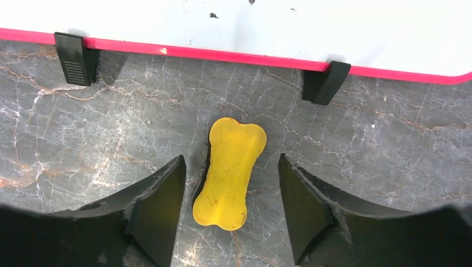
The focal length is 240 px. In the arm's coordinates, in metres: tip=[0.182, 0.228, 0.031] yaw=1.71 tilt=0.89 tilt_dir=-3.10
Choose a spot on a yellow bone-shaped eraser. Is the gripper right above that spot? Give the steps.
Yellow bone-shaped eraser: at (228, 172)
Going straight down, the gripper lands at: (231, 160)
Gap right in the picture ≈ -0.001 m
Gap up in the picture ≈ -0.008 m
Picture right, in the arm's axes = (cos(yaw), sin(yaw)) = (cos(1.71), sin(1.71)) = (-0.139, 0.990)
Picture up, in the arm's axes = (-sin(yaw), cos(yaw)) = (-0.990, -0.139)
Move = gap right × picture right + gap up × picture up = -0.001 × (-0.139, 0.990) + (-0.008) × (-0.990, -0.139) = (0.008, 0.000) m
New position = tip + move = (0.182, 0.228) + (0.008, 0.000) = (0.190, 0.228) m
Length of the move = √(0.008² + 0.000²) = 0.008 m
Lined up (within 0.02 m)? 0.008 < 0.02, so yes
